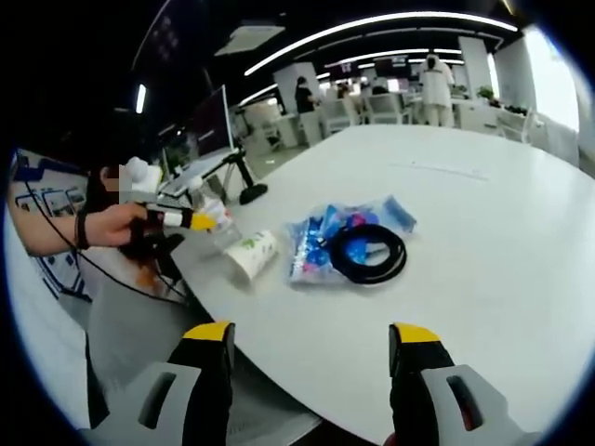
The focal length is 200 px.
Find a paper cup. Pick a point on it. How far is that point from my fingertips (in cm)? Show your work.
Where the fingertips would meet: at (323, 312), depth ~ 12.8 cm
Paper cup: at (251, 255), depth ~ 29.6 cm
Ahead = object depth - fingertip depth = 29.6 - 12.8 = 16.8 cm
Right of the fingertips ~ -9.7 cm
Down from the fingertips ~ -2.0 cm
Distance = sqrt(ahead**2 + right**2 + down**2) = sqrt(16.8**2 + (-9.7)**2 + (-2.0)**2) = 19.5 cm
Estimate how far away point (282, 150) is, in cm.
403.5
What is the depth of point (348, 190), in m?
0.456
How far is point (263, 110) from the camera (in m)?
3.967
